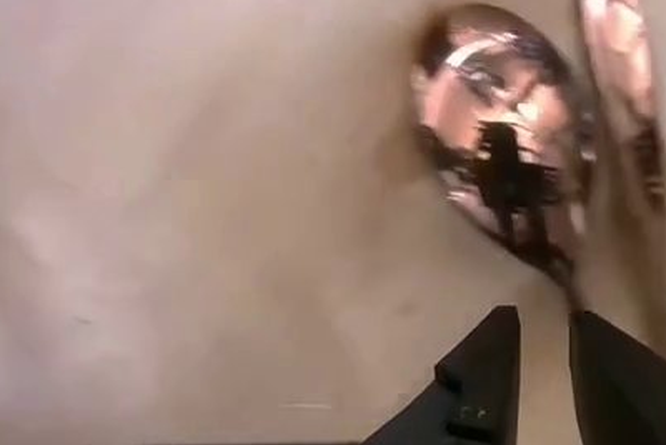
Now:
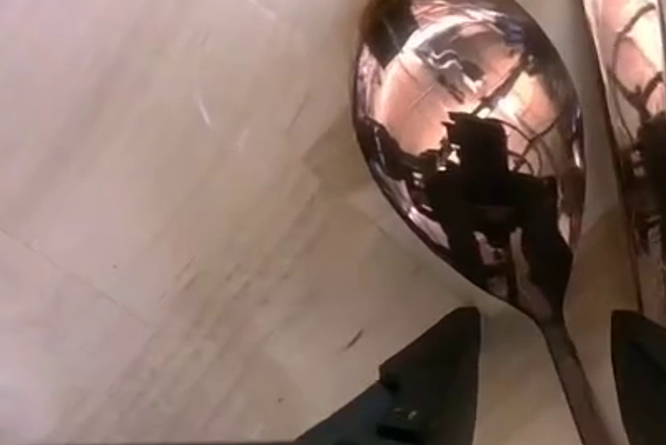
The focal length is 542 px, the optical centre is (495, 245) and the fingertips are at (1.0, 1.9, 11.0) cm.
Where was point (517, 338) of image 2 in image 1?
[545, 302]
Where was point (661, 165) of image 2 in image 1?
[650, 158]
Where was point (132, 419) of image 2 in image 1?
[220, 384]
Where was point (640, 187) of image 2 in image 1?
[634, 176]
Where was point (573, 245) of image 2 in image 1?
[586, 225]
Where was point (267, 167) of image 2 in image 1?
[339, 166]
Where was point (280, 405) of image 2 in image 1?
[345, 369]
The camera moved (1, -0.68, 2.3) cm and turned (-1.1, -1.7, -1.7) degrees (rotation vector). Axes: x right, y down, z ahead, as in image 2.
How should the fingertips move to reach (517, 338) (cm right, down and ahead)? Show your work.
In image 1: (545, 302)
Lens distortion: small
With the camera's turn undone = (545, 302) rotated by (1.1, 1.7, 1.7) degrees = (560, 293)
Disparity in y = 293 - 338 = -45 px
Pixels from centre = 293 - 245 = 48 px
Depth = (focal length * move down - pixels from centre * move ahead) / disparity = (542 * (-0.68) - 48 * 2.3) / (-45) = (-368.56 - 110.4) / (-45) = -478.96 / (-45) = 10.6 cm
Right of the camera = (x - centre x) * depth / focal length = (517 - 495) * 10.6 / 542 = 0.4 cm
Down from the camera = (y - centre y) * depth / focal length = (338 - 245) * 10.6 / 542 = 1.8 cm
Offset = (right, down, depth) - fingertips = (0.4, 1.8, 10.6) - (1.0, 1.9, 11.0) = (-0.6, -0.1, -0.4) cm
If I closed now, would that point be between the fingertips? yes
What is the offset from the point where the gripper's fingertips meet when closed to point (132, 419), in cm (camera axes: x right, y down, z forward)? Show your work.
In image 1: (220, 384)
Lens distortion: small
With the camera's turn undone = (220, 384) rotated by (1.1, 1.7, 1.7) degrees = (237, 363)
Disparity in x = 237 - 132 = 105 px
Pixels from centre = 237 - 495 = -258 px
Depth = (focal length * move right - pixels from centre * move ahead) / disparity = (542 * 1 - (-258) * 2.3) / 105 = (542 - (-593.4)) / 105 = 1135.4 / 105 = 10.8 cm
Right of the camera = (x - centre x) * depth / focal length = (132 - 495) * 10.8 / 542 = -7.2 cm
Down from the camera = (y - centre y) * depth / focal length = (419 - 245) * 10.8 / 542 = 3.5 cm
Offset = (right, down, depth) - fingertips = (-7.2, 3.5, 10.8) - (1.0, 1.9, 11.0) = (-8.2, 1.6, -0.2) cm
If I closed now, would that point be between the fingertips? no
